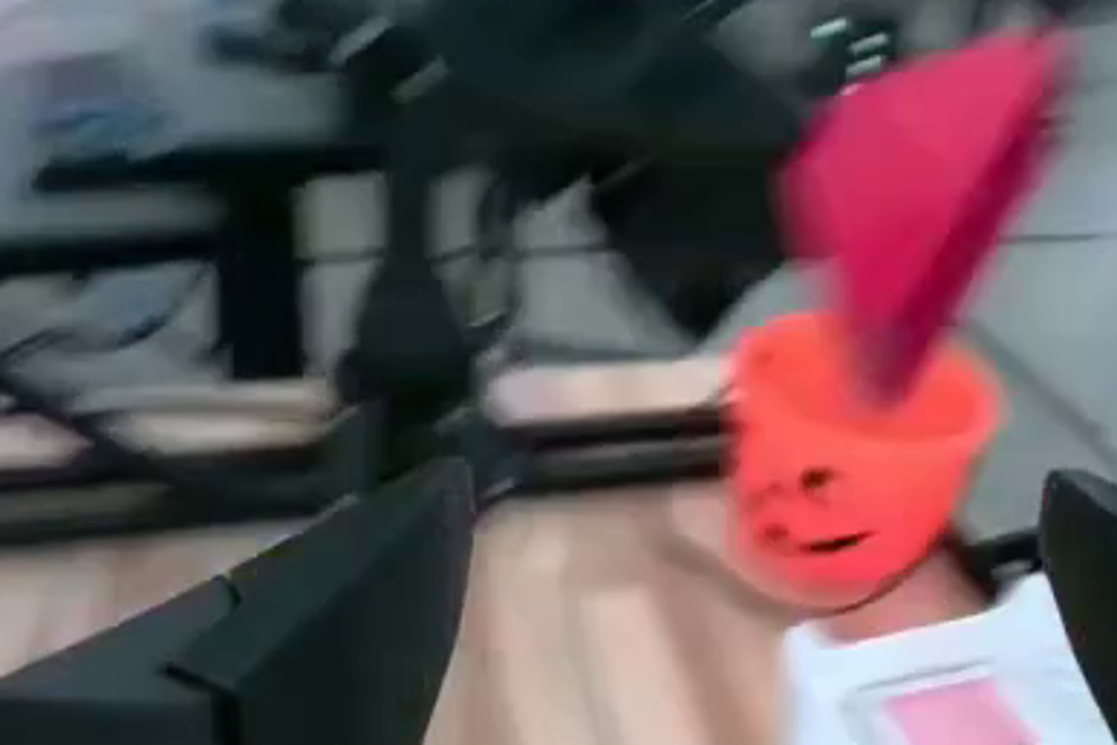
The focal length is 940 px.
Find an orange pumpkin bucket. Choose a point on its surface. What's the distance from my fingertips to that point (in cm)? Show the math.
Where the fingertips would meet: pixel (763, 502), depth ≈ 10.9 cm
Orange pumpkin bucket: pixel (850, 466), depth ≈ 57.7 cm
Ahead = object depth − fingertip depth = 57.7 − 10.9 = 46.8 cm
Right of the fingertips ≈ 9.8 cm
Down from the fingertips ≈ 5.8 cm
Distance = √(ahead² + right² + down²) = √(46.8² + 9.8² + 5.8²) = 48.2 cm
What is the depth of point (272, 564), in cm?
7.7
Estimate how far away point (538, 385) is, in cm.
82.9
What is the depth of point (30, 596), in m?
0.567
